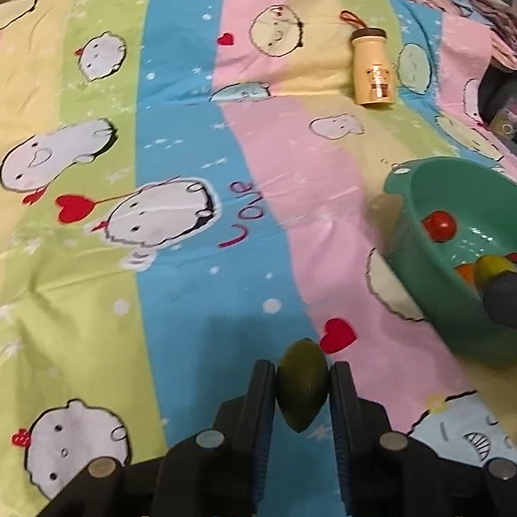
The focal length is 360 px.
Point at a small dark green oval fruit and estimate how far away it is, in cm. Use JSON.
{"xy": [301, 391], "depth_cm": 10.9}
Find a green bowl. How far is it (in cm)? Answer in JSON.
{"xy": [439, 304], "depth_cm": 23.1}
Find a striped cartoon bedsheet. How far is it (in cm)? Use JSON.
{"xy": [72, 262], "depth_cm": 23.0}
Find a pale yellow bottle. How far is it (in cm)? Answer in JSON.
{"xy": [372, 70], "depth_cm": 50.1}
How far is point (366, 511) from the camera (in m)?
0.07
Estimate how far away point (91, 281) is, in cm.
22.1
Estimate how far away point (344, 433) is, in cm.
8.3
